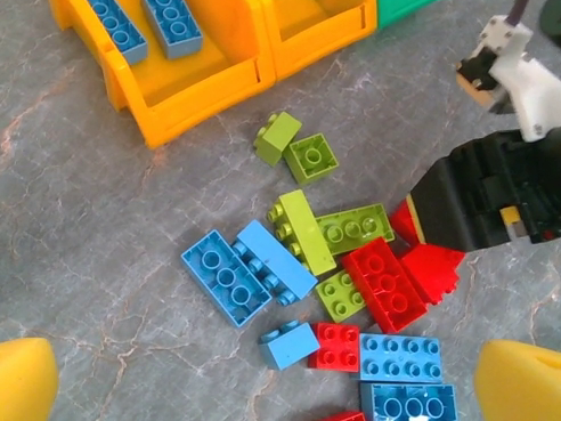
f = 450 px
**Question:** Swinging the camera right or left would put the blue lego at 129,39 closer to the centre of view. Which is it?
**Answer:** Left.

**Question:** In a NumPy image array indexed as img[row, col] with row 0 at the top, is the row index of the light blue plastic brick at 212,261 smaller than that of the blue lego at 129,39?
**Answer:** No.

**Question:** If the image were rotated a full 360 degrees, which side would the blue lego at 129,39 be on, left or right?
**Answer:** Left.

